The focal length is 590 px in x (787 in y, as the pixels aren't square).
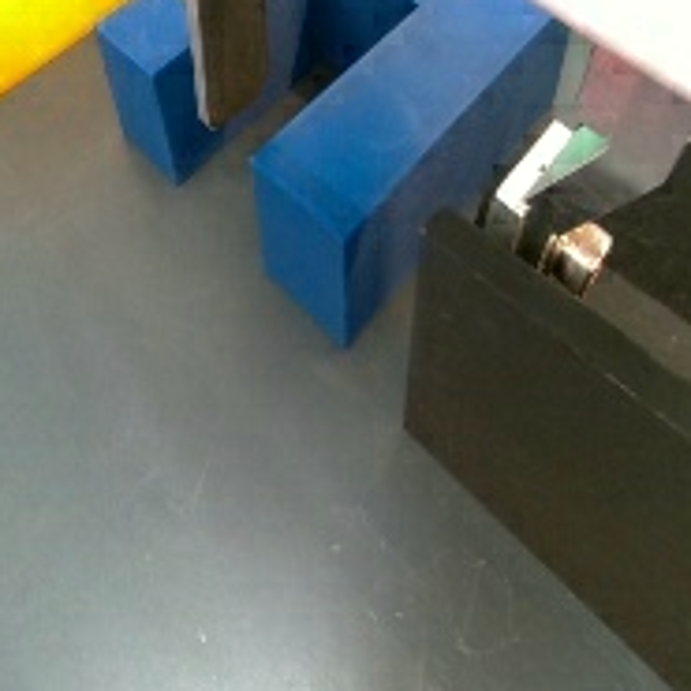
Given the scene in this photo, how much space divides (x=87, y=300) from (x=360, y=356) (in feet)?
0.25

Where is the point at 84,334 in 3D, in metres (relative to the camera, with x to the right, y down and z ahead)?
(-0.069, -0.002, 0.150)

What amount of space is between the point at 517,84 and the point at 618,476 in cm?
9.5

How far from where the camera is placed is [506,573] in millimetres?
122

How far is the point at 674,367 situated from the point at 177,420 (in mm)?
114

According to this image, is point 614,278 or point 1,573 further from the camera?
point 614,278

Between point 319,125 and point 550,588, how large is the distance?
9.2 cm

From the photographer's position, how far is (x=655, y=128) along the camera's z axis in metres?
0.10

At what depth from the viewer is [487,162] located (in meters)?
0.17

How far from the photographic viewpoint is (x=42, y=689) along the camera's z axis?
0.11 metres

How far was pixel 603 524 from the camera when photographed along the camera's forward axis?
0.10m

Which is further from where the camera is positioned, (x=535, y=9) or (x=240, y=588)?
(x=535, y=9)

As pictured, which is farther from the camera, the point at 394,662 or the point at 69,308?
the point at 69,308

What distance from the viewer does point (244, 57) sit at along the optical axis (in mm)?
166

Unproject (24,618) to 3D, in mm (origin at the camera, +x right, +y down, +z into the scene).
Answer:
(-67, 43, 118)

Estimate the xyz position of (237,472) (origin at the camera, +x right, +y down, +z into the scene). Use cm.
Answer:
(-2.5, 2.2, 13.3)

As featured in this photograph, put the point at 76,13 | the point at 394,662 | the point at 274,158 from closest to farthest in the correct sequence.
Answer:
the point at 394,662 → the point at 274,158 → the point at 76,13

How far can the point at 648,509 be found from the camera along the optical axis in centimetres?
9.3

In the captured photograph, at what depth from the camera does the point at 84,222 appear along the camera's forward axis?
0.555ft

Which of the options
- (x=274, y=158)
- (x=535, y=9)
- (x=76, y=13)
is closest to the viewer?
(x=274, y=158)

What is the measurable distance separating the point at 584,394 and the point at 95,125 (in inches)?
6.59

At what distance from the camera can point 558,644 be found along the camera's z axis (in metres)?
0.12

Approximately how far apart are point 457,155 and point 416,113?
0.01 metres
